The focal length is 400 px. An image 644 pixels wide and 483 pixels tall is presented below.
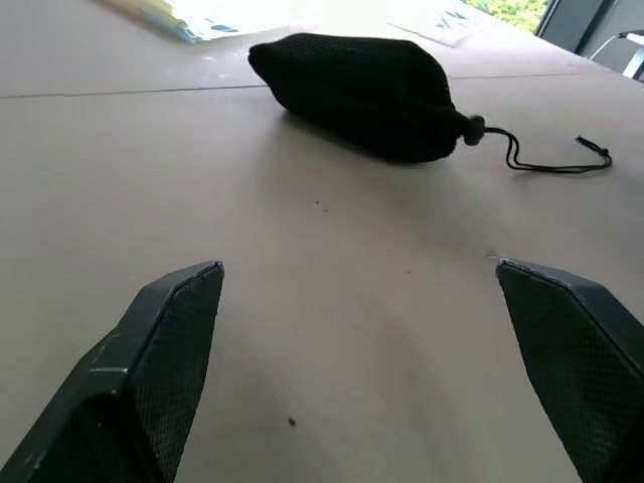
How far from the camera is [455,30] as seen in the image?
58.6 centimetres

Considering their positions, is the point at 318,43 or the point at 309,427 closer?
the point at 309,427

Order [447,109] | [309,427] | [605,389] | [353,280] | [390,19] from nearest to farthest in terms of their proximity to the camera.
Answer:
1. [605,389]
2. [309,427]
3. [353,280]
4. [447,109]
5. [390,19]

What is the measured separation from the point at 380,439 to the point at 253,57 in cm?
24.9

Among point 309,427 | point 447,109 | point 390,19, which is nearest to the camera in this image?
point 309,427

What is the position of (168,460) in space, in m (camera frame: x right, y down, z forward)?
(-0.026, 0.037, 0.067)

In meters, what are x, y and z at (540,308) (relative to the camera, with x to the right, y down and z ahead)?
(0.046, 0.014, 0.082)

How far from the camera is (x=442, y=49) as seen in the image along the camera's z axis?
508mm

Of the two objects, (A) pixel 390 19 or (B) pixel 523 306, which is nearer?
(B) pixel 523 306

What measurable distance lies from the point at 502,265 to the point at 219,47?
330 mm

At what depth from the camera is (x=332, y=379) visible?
0.137 m

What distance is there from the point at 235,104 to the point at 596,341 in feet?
0.869

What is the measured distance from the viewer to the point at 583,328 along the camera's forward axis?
69mm

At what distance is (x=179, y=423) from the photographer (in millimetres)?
72

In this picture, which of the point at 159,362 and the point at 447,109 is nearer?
the point at 159,362

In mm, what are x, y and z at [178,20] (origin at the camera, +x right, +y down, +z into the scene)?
(-128, -199, 349)

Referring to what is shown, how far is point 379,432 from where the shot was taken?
0.421 ft

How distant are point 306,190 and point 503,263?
0.458 feet

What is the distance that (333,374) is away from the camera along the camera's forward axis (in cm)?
13.9

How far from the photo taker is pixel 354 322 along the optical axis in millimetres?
158

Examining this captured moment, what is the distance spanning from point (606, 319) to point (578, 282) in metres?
0.011

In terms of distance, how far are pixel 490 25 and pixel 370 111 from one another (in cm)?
56.7

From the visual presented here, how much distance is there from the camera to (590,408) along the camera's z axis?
6.7 cm
